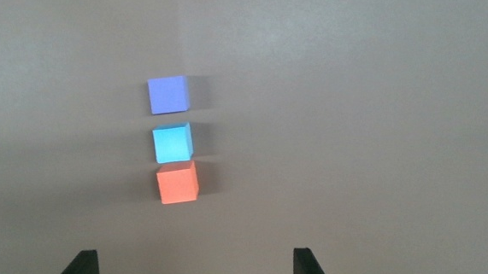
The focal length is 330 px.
How much jaw opening does the blue block @ (169, 95) require (inches)? Answer in JSON. Answer: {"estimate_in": 2.6}
